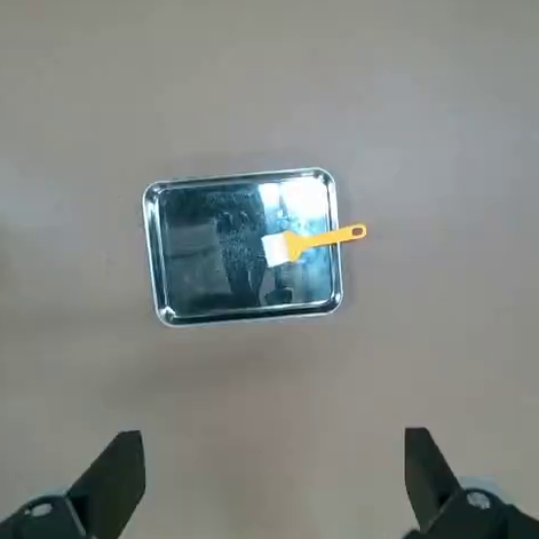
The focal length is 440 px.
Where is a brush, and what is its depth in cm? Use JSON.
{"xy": [284, 246], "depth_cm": 63.1}
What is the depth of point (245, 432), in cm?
66.3
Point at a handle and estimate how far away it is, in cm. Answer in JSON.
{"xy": [355, 231], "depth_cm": 61.9}
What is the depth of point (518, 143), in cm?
62.1
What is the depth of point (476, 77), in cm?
61.0
